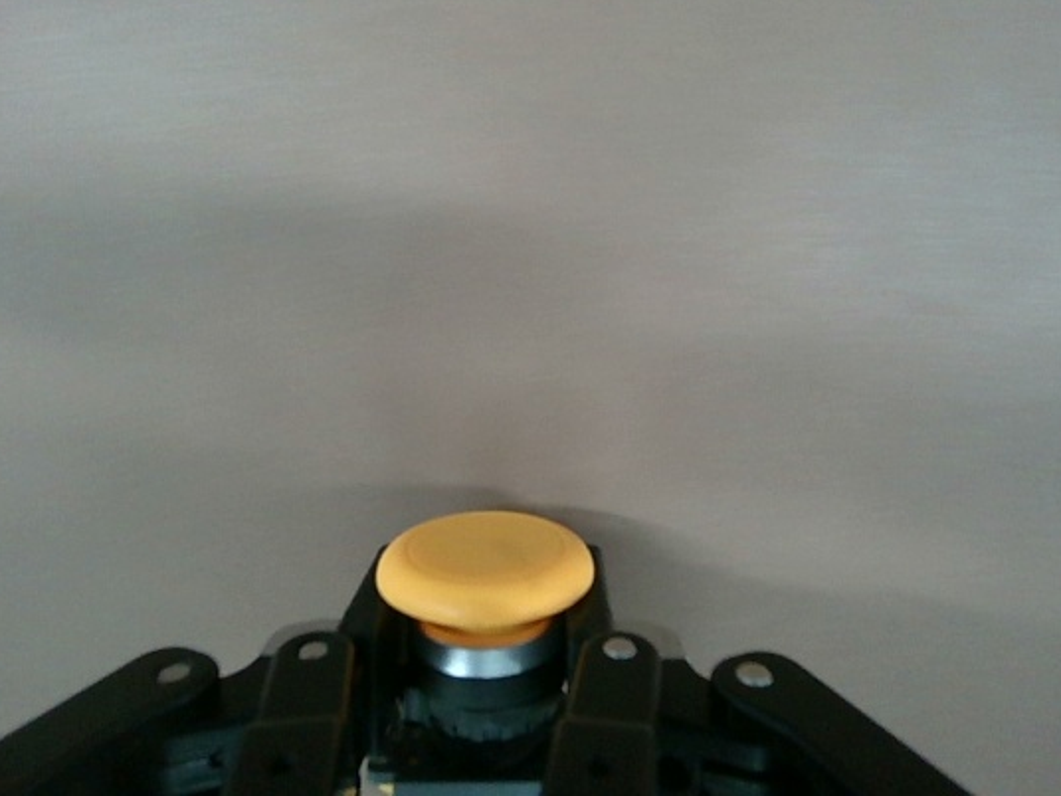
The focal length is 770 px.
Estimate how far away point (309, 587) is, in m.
0.174
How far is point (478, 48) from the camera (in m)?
0.156
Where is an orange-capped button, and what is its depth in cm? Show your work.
Location: (478, 577)
Opposite edges: (377, 579), (592, 579)
Apparent size = 592 - 377 = 215 px
True size ≈ 3.8 cm
Depth = focal length × true size / apparent size = 770 × 3.8 / 215 = 13.6 cm
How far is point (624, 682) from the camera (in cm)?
10.9
